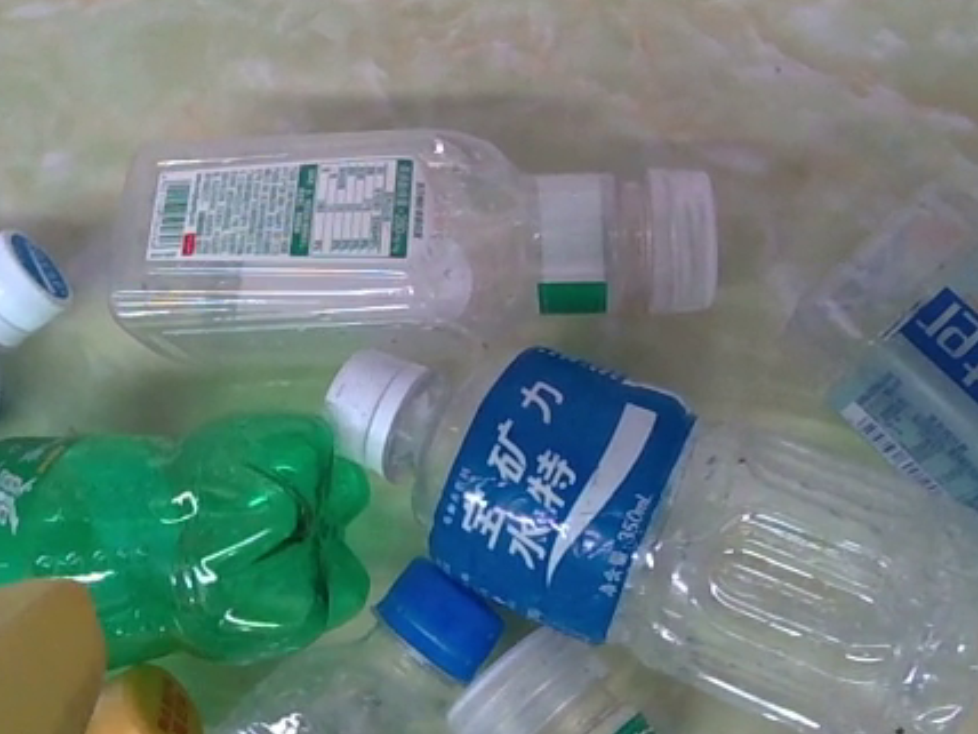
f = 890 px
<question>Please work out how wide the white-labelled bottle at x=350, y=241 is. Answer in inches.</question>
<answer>About 2.3 inches.</answer>
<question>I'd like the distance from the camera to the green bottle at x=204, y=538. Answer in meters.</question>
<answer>Looks like 0.207 meters.</answer>
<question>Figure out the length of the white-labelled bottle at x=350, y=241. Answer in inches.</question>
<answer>I'd put the white-labelled bottle at x=350, y=241 at 6.3 inches.</answer>
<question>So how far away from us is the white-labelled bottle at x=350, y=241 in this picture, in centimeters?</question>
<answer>Estimated at 22.8 centimeters.</answer>
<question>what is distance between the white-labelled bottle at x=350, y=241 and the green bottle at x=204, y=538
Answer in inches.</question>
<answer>3.1 inches or so.</answer>
